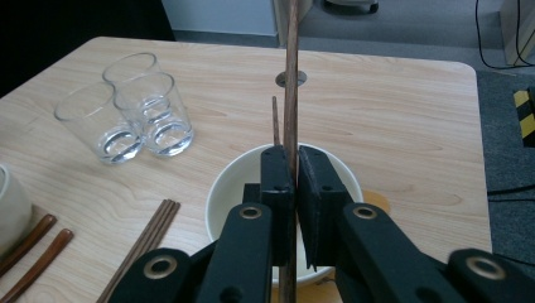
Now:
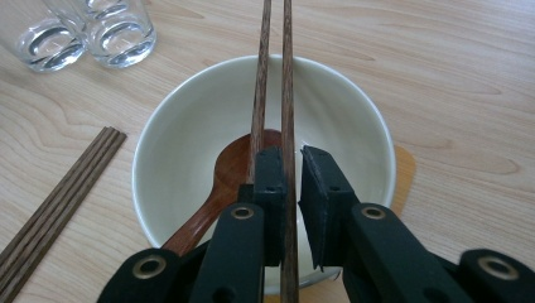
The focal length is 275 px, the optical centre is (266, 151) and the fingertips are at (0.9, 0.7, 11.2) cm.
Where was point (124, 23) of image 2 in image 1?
[170, 124]
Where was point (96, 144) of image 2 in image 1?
[159, 212]
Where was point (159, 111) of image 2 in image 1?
[216, 183]
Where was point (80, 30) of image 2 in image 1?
[141, 131]
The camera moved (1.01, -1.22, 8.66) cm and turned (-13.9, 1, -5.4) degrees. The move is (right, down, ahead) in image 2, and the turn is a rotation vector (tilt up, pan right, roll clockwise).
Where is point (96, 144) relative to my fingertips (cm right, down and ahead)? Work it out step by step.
Match in image 1: (159, 212)
Lens distortion: small
Corrected for the turn = (159, 212) rotated by (13.9, -1, 5.4) degrees = (153, 134)
Disparity in x = 153 - 96 = 57 px
Pixels from centre = 153 - 266 = -113 px
Depth = (focal length * move right - pixels from centre * move ahead) / disparity = (275 * 1.01 - (-113) * 8.66) / 57 = (277.75 - (-978.58)) / 57 = 1256.33 / 57 = 22.0 cm
Right of the camera = (x - centre x) * depth / focal length = (96 - 266) * 22.0 / 275 = -13.6 cm
Down from the camera = (y - centre y) * depth / focal length = (144 - 151) * 22.0 / 275 = -0.6 cm
From the fingertips = (right, down, depth) - fingertips = (-13.6, -0.6, 22.0) - (0.9, 0.7, 11.2) = (-14.5, -1.3, 10.8) cm
Between the fingers? no
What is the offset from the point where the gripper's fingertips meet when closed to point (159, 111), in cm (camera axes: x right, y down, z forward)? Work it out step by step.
Match in image 1: (216, 183)
Lens distortion: small
Corrected for the turn = (216, 183) rotated by (13.9, -1, 5.4) degrees = (211, 111)
Disparity in x = 211 - 159 = 52 px
Pixels from centre = 211 - 266 = -55 px
Depth = (focal length * move right - pixels from centre * move ahead) / disparity = (275 * 1.01 - (-55) * 8.66) / 52 = (277.75 - (-476.3)) / 52 = 754.05 / 52 = 14.5 cm
Right of the camera = (x - centre x) * depth / focal length = (159 - 266) * 14.5 / 275 = -5.6 cm
Down from the camera = (y - centre y) * depth / focal length = (111 - 151) * 14.5 / 275 = -2.1 cm
From the fingertips = (right, down, depth) - fingertips = (-5.6, -2.1, 14.5) - (0.9, 0.7, 11.2) = (-6.5, -2.8, 3.3) cm
Between the fingers? no
